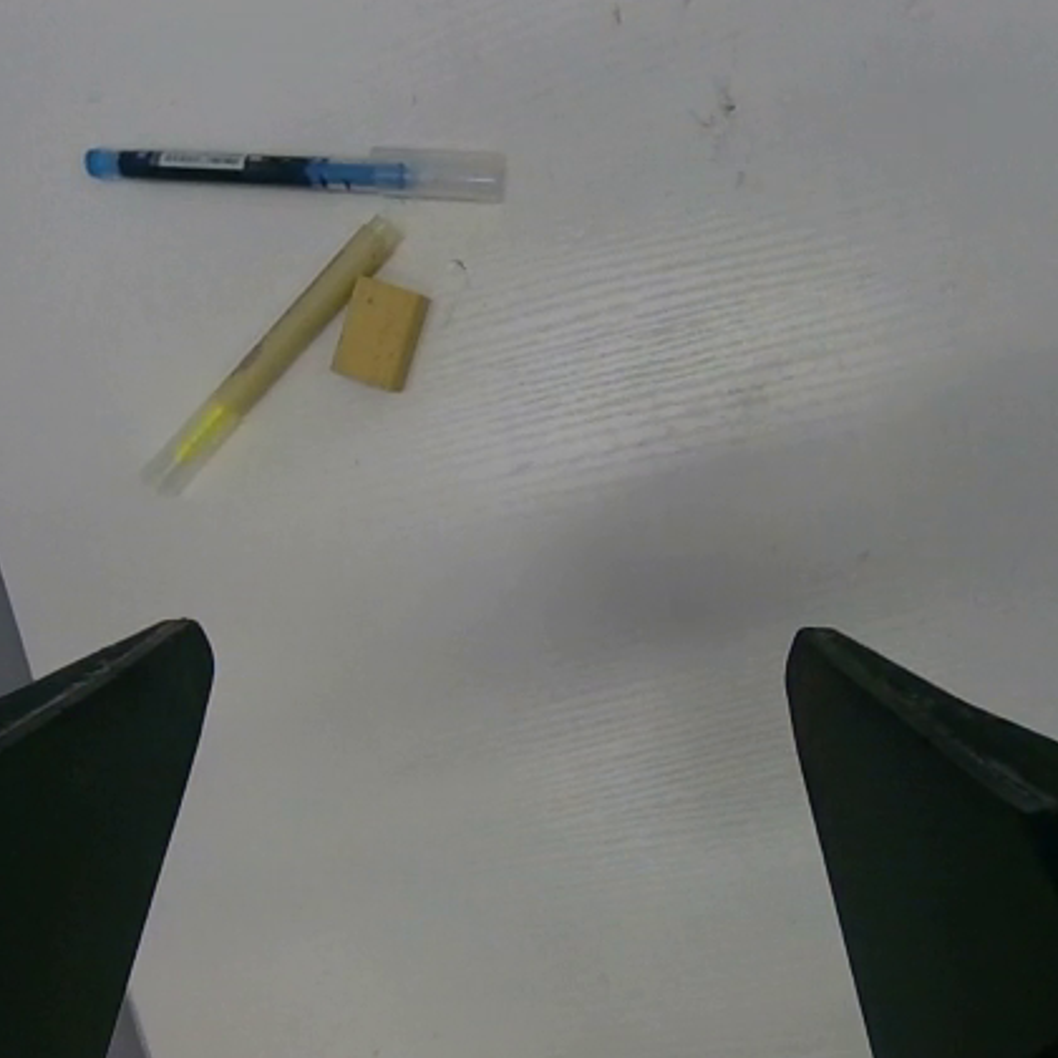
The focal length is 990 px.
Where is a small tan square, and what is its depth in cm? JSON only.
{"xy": [384, 316], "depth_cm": 31.2}
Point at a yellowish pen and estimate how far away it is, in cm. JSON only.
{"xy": [210, 426], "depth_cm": 33.2}
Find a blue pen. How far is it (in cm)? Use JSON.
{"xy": [396, 170], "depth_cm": 31.3}
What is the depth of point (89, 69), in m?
0.332
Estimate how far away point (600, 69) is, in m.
0.304
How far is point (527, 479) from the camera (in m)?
0.321
